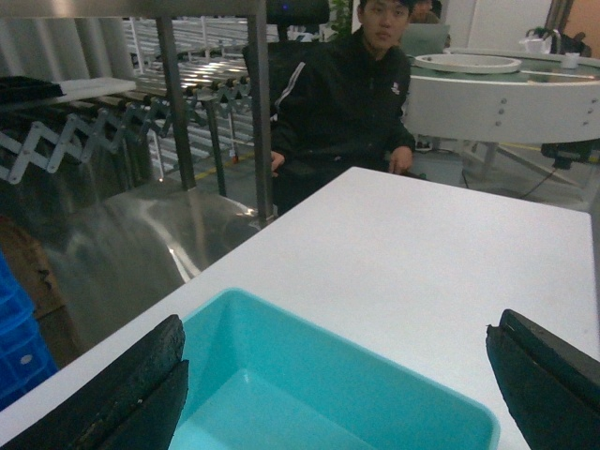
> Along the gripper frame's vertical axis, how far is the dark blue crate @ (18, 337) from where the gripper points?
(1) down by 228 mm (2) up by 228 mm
(1) down by 228 mm
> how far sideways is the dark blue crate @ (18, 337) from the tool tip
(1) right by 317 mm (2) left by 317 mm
(2) left by 317 mm
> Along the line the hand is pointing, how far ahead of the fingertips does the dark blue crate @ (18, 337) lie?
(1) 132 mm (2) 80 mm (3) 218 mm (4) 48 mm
(3) 218 mm
